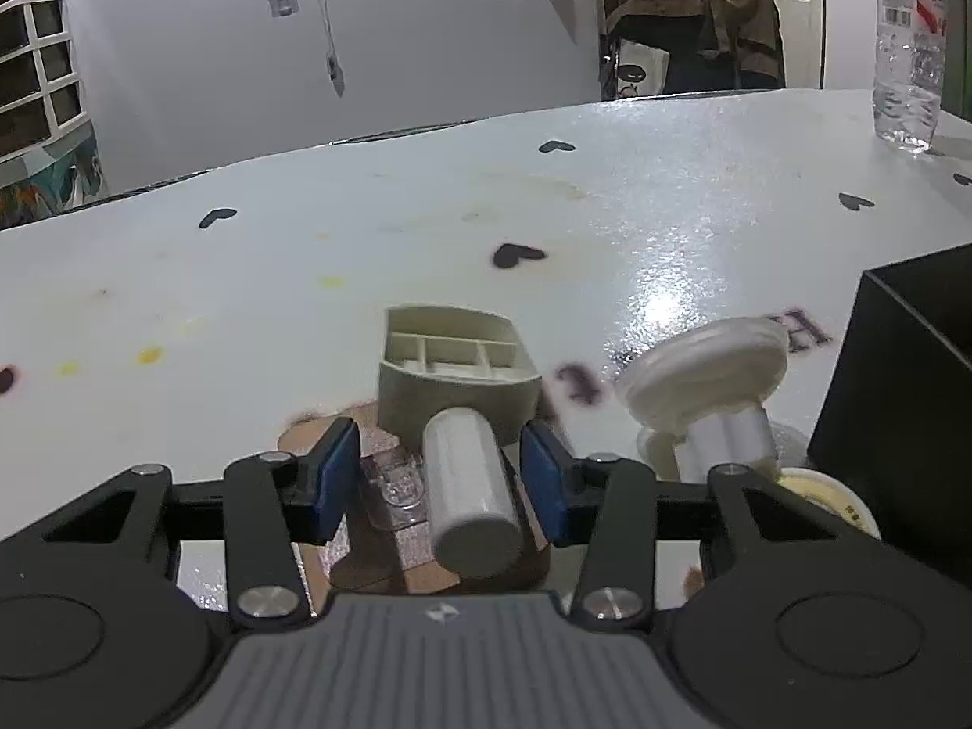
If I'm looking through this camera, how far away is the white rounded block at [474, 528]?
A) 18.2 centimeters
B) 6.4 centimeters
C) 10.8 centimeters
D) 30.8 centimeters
C)
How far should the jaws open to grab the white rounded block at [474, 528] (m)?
0.017 meters
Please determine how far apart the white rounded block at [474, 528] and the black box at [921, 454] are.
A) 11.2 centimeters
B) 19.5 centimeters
A)
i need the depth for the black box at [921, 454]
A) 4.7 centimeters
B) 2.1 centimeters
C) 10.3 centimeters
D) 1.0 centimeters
C)
